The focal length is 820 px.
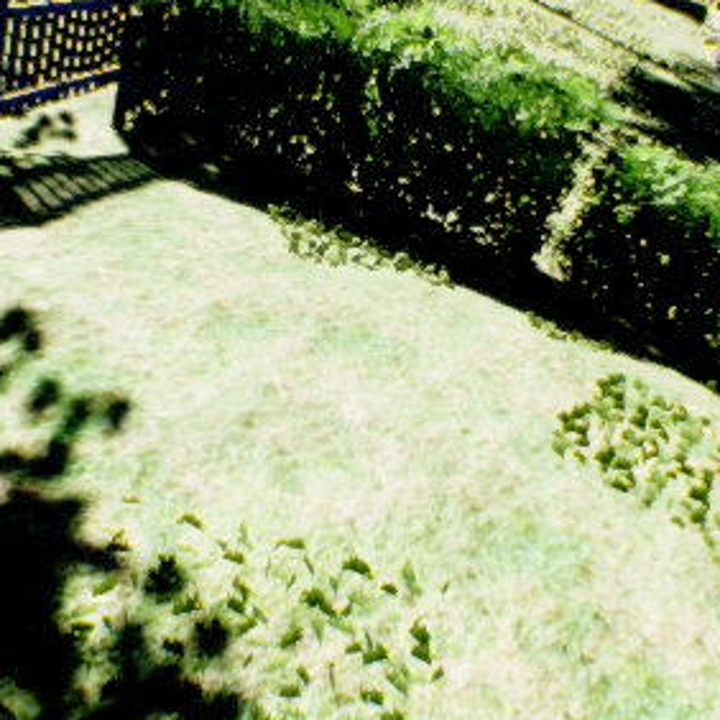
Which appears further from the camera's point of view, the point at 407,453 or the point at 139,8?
the point at 139,8

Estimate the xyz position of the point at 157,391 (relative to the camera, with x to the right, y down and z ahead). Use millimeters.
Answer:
(-1091, 149, 4466)

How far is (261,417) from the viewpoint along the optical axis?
4506mm

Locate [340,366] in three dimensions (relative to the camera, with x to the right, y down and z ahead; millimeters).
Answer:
(-119, 16, 5203)

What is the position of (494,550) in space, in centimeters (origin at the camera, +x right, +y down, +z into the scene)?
(63, 87, 397)

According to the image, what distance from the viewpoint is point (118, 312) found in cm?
507

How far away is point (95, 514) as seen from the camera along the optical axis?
3.59m

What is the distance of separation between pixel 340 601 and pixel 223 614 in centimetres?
49

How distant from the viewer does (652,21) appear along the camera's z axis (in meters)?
27.3

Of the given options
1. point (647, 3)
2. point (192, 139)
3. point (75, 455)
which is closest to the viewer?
point (75, 455)

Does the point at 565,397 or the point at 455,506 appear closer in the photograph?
the point at 455,506

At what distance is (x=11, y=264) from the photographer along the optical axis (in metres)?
5.29

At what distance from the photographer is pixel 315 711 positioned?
3.05 meters

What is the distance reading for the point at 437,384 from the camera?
207 inches

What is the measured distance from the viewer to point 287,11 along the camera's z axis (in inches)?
345

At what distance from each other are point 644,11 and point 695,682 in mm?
30456

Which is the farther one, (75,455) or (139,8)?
(139,8)

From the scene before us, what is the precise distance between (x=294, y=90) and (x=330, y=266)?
2.46 metres

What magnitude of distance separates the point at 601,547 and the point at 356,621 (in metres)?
1.42

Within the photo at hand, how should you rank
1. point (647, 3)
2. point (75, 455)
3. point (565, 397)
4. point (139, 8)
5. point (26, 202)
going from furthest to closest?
1. point (647, 3)
2. point (139, 8)
3. point (26, 202)
4. point (565, 397)
5. point (75, 455)

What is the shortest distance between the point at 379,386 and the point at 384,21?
508 centimetres

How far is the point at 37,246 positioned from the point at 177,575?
320 cm

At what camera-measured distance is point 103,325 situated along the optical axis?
16.0ft
